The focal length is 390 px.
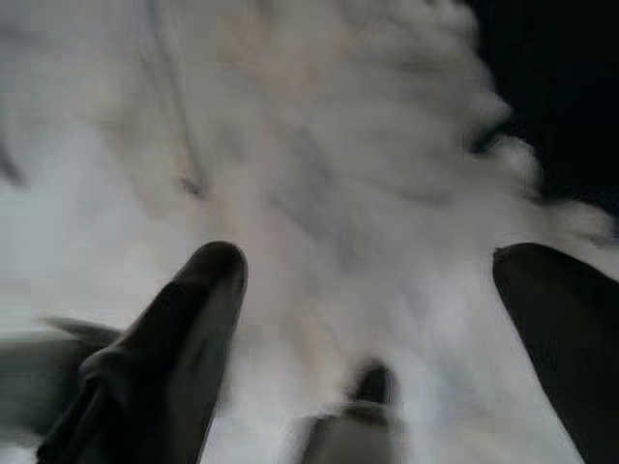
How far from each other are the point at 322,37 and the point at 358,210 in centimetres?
36.0

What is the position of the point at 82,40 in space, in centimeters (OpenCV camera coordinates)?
(-47.2, -38.6, 81.7)

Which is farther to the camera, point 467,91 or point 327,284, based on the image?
point 467,91

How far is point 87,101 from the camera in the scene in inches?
31.41

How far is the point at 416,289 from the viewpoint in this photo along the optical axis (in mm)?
605

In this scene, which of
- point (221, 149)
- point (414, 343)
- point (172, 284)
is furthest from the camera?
point (221, 149)

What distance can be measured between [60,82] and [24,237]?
1.080 ft

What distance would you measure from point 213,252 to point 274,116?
681 mm

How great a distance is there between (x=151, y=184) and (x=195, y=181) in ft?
0.302

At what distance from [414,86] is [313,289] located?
0.436m

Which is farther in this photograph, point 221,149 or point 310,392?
point 221,149

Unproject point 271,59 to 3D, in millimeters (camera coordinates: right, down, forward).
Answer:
(-72, -322, 760)

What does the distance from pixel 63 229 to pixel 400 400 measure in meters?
0.704

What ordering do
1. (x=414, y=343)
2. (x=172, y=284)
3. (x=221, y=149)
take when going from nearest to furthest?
(x=172, y=284)
(x=414, y=343)
(x=221, y=149)

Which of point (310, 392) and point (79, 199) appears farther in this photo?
point (79, 199)

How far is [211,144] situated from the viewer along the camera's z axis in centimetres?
74.0

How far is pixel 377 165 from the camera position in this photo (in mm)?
706

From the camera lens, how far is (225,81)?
0.759 m

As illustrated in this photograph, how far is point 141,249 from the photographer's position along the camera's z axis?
2.410 feet

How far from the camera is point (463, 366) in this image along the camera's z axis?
577 mm

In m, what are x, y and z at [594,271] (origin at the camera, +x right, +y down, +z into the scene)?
(0.058, 0.010, 0.079)

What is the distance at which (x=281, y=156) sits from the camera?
72.3 cm

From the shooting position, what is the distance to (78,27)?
2.696 feet
